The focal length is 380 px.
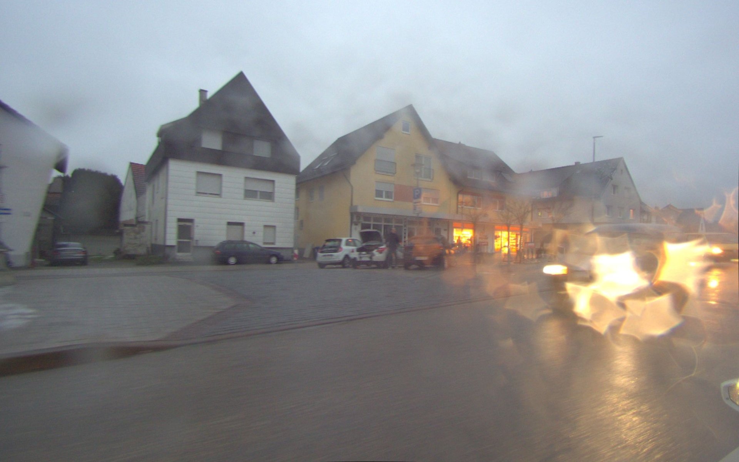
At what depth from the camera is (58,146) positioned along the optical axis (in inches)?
792

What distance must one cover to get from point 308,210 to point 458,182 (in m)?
14.5

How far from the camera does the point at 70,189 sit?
42842 mm

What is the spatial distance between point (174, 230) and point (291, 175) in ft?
29.0

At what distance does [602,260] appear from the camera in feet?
25.8

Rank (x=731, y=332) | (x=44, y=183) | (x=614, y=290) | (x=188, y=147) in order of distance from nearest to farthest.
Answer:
(x=731, y=332) → (x=614, y=290) → (x=44, y=183) → (x=188, y=147)

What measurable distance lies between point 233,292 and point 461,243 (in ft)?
101

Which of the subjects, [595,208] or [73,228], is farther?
[595,208]

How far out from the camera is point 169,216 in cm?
2400

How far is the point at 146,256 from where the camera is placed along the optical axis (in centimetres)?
2239

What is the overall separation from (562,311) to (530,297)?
1006mm

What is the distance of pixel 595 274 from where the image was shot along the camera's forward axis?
7791mm

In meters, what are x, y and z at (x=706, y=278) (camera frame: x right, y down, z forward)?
(11.57, 1.50, 13.14)

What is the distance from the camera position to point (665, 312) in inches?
290

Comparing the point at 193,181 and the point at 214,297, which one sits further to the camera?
the point at 193,181

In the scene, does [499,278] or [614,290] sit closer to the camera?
[614,290]

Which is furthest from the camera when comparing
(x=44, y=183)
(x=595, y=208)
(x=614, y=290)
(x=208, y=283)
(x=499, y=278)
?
(x=595, y=208)

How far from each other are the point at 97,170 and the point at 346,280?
4889 centimetres

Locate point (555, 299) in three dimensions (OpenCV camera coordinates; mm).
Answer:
(3998, 1379, 8243)

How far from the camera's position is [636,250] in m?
8.83

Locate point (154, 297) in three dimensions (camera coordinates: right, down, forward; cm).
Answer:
(-402, 112, 701)

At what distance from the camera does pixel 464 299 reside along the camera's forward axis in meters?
8.14

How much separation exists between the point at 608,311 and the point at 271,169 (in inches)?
960
